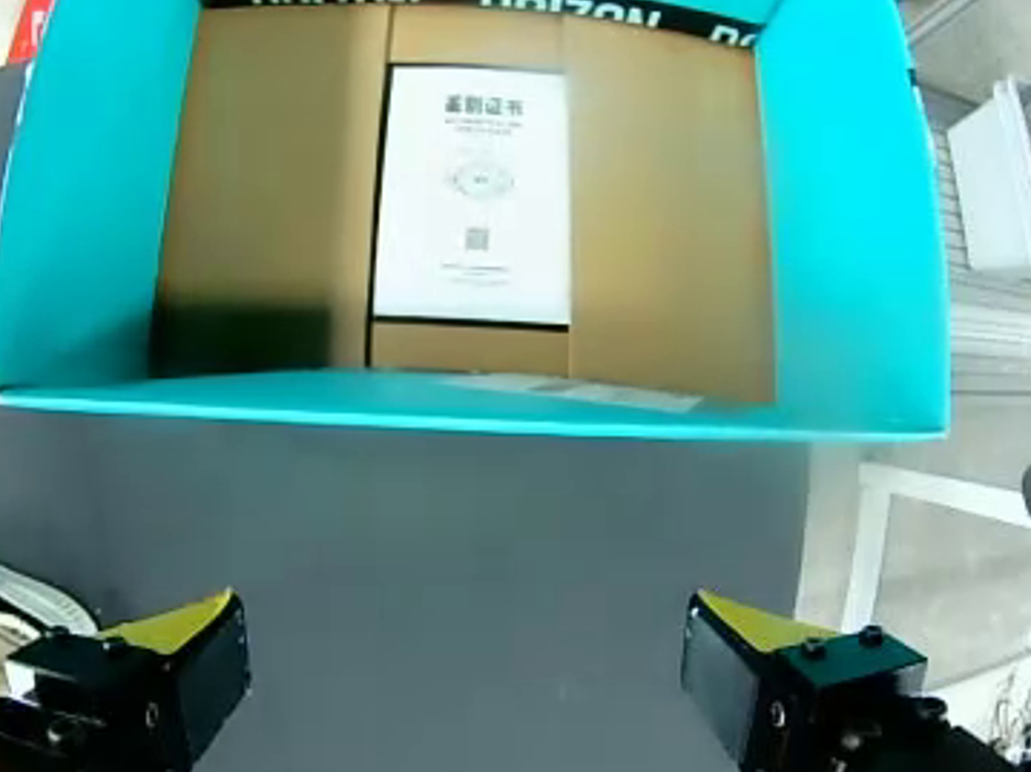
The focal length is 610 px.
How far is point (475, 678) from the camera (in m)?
0.353
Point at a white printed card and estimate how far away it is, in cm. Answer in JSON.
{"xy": [475, 196], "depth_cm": 34.6}
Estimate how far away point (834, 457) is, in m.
0.984
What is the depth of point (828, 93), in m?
0.264
